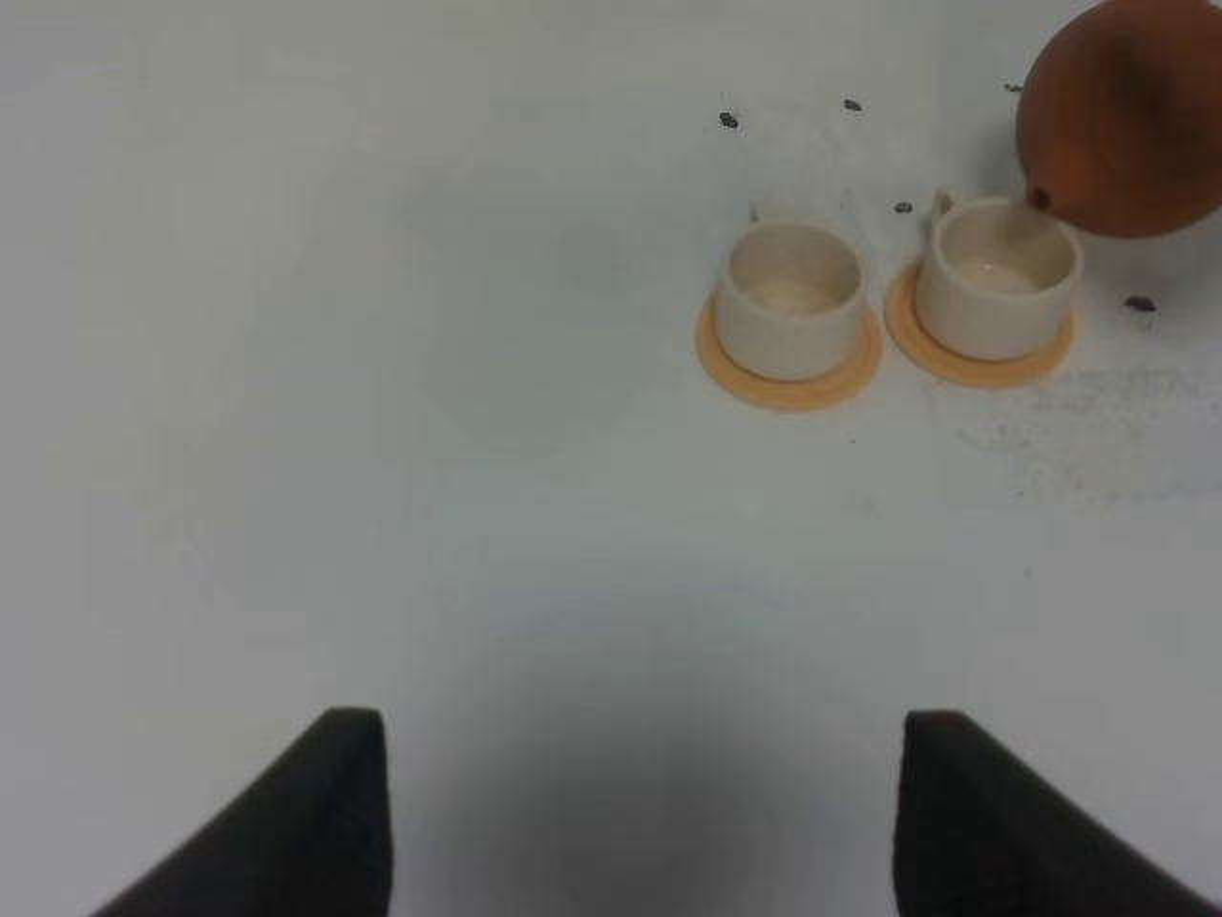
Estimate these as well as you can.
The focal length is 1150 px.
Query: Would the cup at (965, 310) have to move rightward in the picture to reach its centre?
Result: No
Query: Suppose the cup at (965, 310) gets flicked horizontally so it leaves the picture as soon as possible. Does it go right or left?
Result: Right
